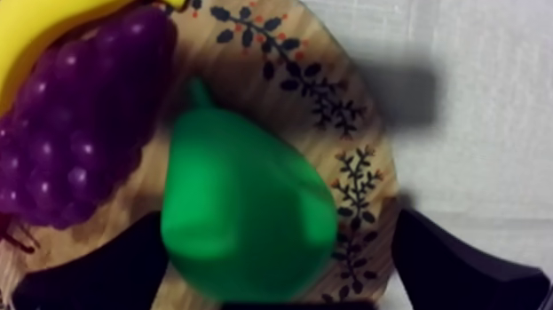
Tell me the distance from the camera to the surface at (170, 281). In inches, please.
Answer:
7.4 in.
Tell me the distance from the camera to the wooden board located at (326, 99). In inches, please.
Answer:
5.9 in.
Tell me the distance from the camera to the surface at (384, 239). In inches, please.
Answer:
6.6 in.
Tell me the distance from the camera to the surface at (446, 87). In inches, please.
Answer:
6.2 in.
Tell me the distance from the camera to the surface at (14, 177). In inches, please.
Answer:
4.4 in.
Tell me the distance from the camera to the surface at (401, 120). In inches, please.
Answer:
6.4 in.
Need depth of the surface at (339, 232) from the camera. In inches, please.
Answer:
6.6 in.
